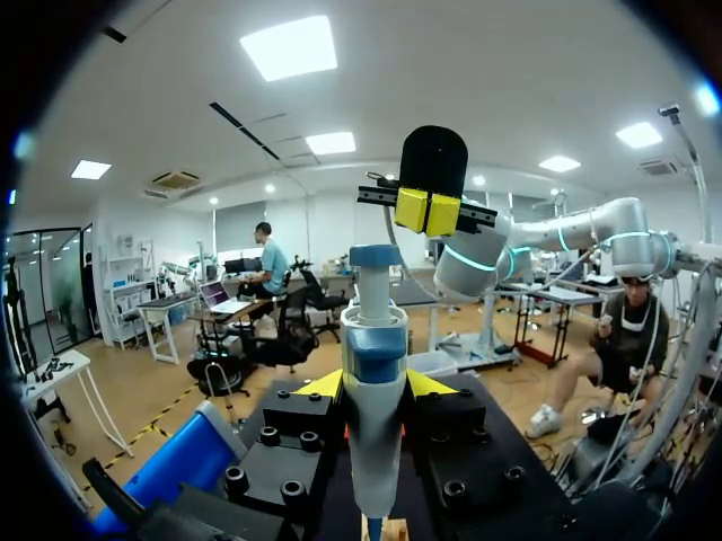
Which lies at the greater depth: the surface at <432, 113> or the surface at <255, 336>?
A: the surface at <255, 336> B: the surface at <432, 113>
A
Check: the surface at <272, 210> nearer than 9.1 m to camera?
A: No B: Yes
B
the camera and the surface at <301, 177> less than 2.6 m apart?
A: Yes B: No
B
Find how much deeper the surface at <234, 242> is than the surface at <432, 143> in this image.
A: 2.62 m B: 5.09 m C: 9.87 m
B
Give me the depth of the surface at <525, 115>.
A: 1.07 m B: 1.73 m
B
